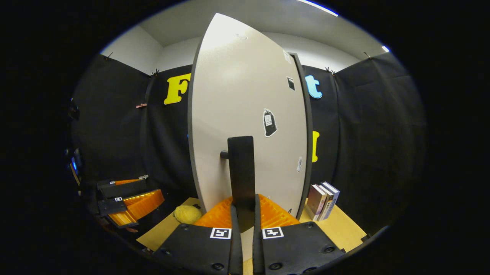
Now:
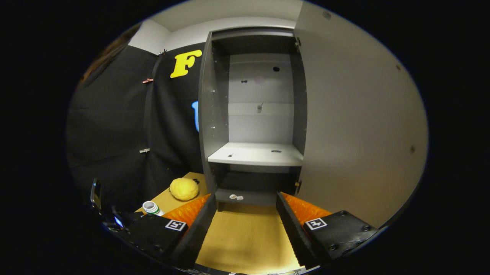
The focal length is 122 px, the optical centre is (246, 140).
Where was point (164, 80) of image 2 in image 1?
[157, 106]
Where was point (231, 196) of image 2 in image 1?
hidden
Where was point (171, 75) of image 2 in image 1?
[165, 102]
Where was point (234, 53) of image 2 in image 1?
hidden
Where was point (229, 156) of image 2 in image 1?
hidden
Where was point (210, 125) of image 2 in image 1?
hidden
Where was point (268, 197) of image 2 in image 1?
hidden
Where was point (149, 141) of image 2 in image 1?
[147, 168]
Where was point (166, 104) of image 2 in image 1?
[161, 132]
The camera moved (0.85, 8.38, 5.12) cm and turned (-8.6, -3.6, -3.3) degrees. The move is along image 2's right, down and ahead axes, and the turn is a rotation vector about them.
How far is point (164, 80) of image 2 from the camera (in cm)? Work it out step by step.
Same point in image 1: (157, 106)
Lens distortion: too large to triangulate
Estimated depth ≈ 72.1 cm
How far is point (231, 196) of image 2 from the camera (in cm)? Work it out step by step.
Same point in image 1: hidden, so can't triangulate
Estimated depth ≈ 42.8 cm
